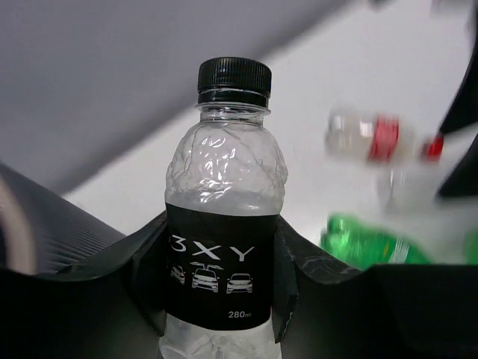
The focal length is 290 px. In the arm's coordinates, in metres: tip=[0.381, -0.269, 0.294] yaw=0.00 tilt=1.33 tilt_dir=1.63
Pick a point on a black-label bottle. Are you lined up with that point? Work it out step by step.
Black-label bottle: pixel (224, 187)
Spot straight below the gripper: (222, 215)
Error right in the picture ≈ 0.013 m
Error up in the picture ≈ -0.005 m (measured in the arm's xy plane; from this camera angle, the point appears above the landing spot)
Picture right, in the arm's axes = (cos(yaw), sin(yaw)) = (cos(0.00), sin(0.00)) = (1.000, 0.000)
Picture up, in the arm's axes = (-sin(yaw), cos(yaw)) = (0.000, 1.000)
Move = error right * picture right + error up * picture up = 0.013 * (1.000, 0.000) + (-0.005) * (0.000, 1.000) = (0.013, -0.005) m
New position = tip + move = (0.381, -0.269) + (0.013, -0.005) = (0.394, -0.274) m
Distance to move = sqrt(0.013^2 + (-0.005)^2) = 0.014 m
Lined up (within 0.02 m)? 0.014 < 0.02, so yes
